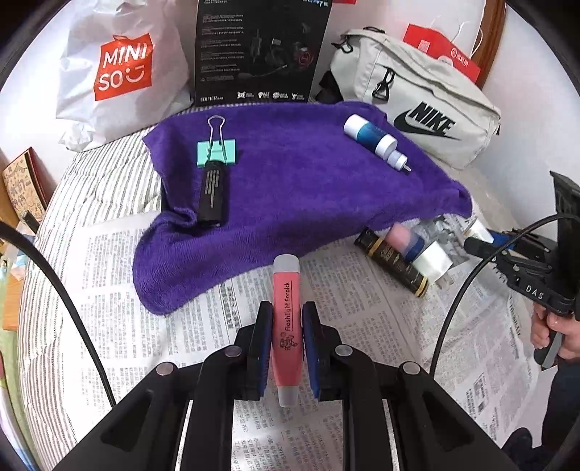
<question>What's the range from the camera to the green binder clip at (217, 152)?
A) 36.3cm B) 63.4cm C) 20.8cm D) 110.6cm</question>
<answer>C</answer>
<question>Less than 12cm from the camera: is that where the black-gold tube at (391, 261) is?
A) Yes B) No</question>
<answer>B</answer>
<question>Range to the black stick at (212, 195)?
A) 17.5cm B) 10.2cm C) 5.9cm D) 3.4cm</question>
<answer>A</answer>
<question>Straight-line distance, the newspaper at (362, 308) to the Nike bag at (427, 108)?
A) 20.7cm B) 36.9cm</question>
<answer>B</answer>
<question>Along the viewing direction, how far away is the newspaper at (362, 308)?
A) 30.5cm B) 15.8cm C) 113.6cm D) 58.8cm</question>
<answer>B</answer>
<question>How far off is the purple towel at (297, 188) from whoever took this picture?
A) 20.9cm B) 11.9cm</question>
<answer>A</answer>
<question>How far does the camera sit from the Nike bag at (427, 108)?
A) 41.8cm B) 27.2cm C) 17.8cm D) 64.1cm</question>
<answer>B</answer>
